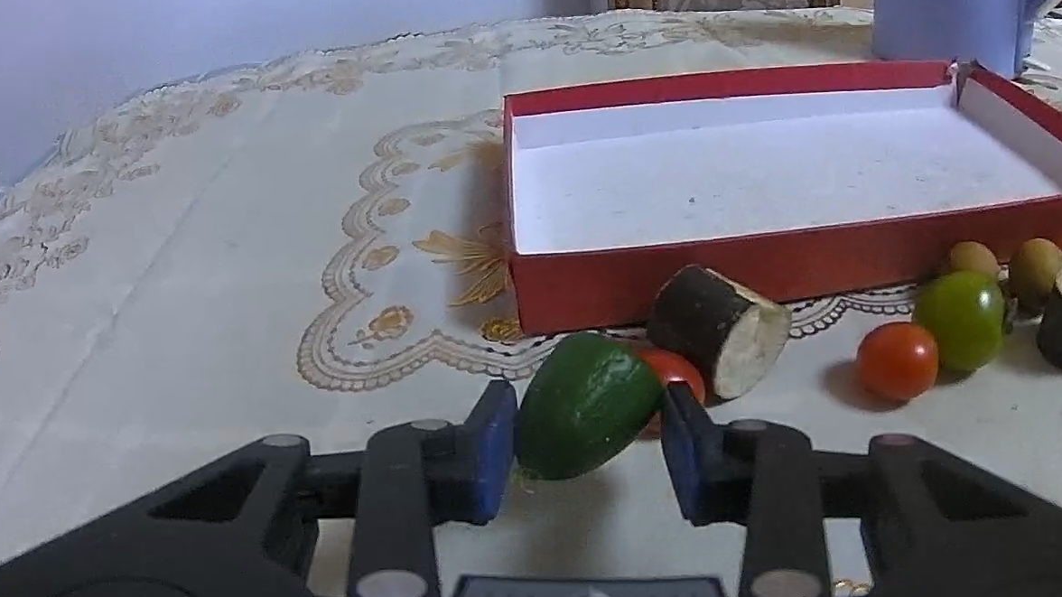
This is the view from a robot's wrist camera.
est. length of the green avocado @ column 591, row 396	39 mm.
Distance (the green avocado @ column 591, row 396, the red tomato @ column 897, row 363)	110 mm.
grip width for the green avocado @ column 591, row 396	27 mm.
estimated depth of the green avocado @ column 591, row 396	149 mm.
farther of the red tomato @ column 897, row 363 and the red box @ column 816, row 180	The red box.
